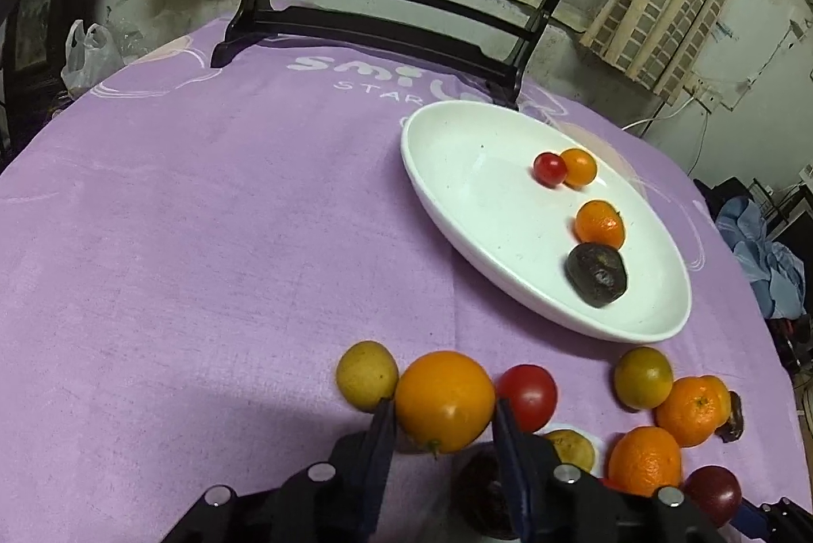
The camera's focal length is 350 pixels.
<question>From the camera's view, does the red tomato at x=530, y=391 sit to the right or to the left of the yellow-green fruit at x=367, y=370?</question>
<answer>Right.</answer>
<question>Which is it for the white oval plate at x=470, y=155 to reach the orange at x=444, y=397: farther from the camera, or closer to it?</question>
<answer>Closer.</answer>
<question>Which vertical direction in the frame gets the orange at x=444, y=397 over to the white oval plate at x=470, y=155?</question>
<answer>Up.</answer>
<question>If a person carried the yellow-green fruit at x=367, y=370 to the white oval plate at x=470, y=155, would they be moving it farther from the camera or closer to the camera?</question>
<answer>Farther.</answer>
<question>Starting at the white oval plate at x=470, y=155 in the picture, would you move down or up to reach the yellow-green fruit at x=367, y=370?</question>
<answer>Down.</answer>
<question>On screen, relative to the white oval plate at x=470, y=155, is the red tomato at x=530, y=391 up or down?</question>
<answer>Down.</answer>
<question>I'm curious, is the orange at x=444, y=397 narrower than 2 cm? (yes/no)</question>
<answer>No.</answer>
